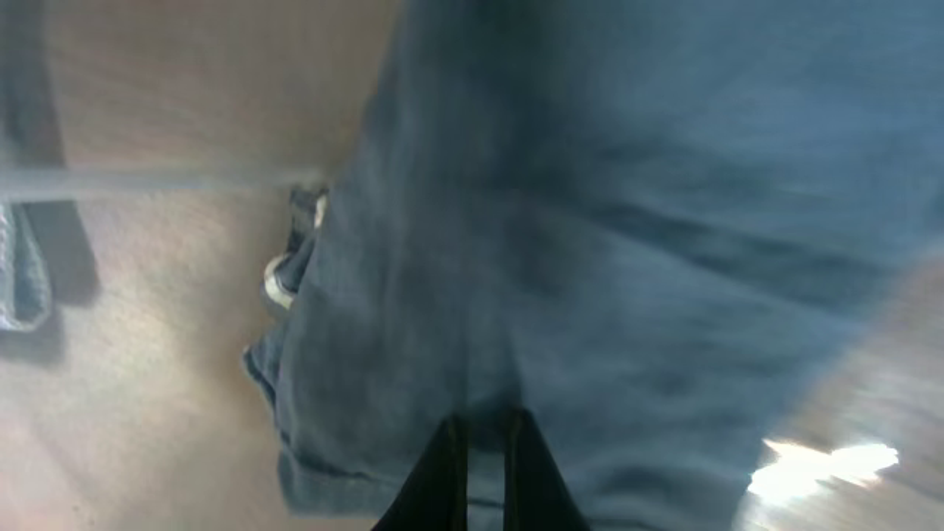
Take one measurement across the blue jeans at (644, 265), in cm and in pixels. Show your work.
True span ≈ 18.5 cm
Edge pixels: (270, 265), (910, 265)
Span in pixels = 910 − 270 = 640 px
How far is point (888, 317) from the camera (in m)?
0.125
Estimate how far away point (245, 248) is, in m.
0.172
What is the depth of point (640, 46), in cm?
11.5
